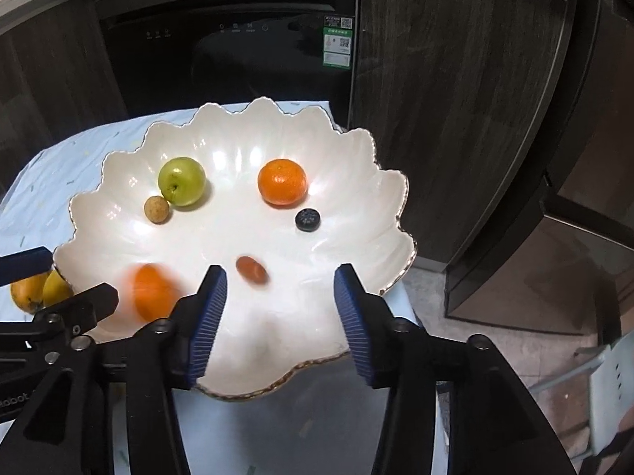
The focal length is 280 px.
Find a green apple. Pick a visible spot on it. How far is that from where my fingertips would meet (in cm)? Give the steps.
Where the fingertips would meet: at (282, 274), depth ≈ 12.9 cm
Green apple: at (182, 180), depth ≈ 25.4 cm
Forward = object depth - fingertip depth = 25.4 - 12.9 = 12.5 cm
Right of the fingertips ≈ -9.2 cm
Down from the fingertips ≈ -5.2 cm
Total distance = √(forward² + right² + down²) = √(12.5² + (-9.2)² + (-5.2)²) = 16.4 cm
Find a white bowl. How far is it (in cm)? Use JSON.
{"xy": [281, 327], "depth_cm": 18.6}
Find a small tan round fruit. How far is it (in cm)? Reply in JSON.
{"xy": [156, 205], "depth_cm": 25.5}
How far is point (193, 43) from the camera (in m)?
0.471
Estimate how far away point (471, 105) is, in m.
0.357
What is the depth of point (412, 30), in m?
0.321
